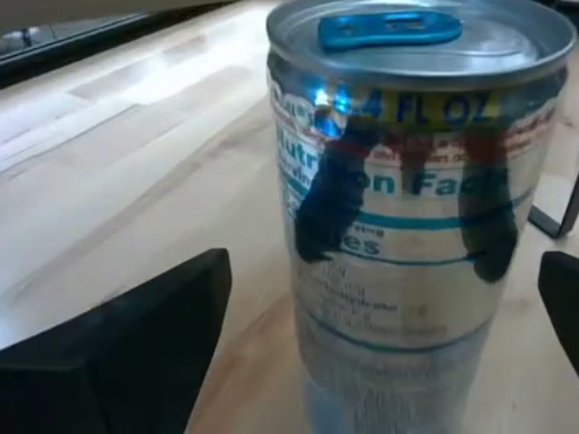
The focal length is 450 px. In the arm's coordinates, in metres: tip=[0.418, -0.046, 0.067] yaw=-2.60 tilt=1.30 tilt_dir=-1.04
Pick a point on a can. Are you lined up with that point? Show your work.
Can: at (418, 174)
Going straight down, the gripper lands at: (387, 268)
Error right in the image: about -0.001 m
Error up in the image: about -0.024 m (as if seen from straight overhead; perspective puts the point's pixel above the landing spot)
Image right, in the arm's axes = (cos(yaw), sin(yaw)) = (cos(-2.60), sin(-2.60)) = (-0.857, -0.516)
Image up, in the arm's axes = (-sin(yaw), cos(yaw)) = (0.516, -0.857)
Move = error right * image right + error up * image up = -0.001 * (-0.857, -0.516) + (-0.024) * (0.516, -0.857) = (-0.012, 0.021) m
Target = tip + move = (0.418, -0.046) + (-0.012, 0.021) = (0.406, -0.025) m
Length of the move = sqrt((-0.012)^2 + 0.021^2) = 0.024 m
Lined up (within 0.02 m)? 0.024 >= 0.02, so no
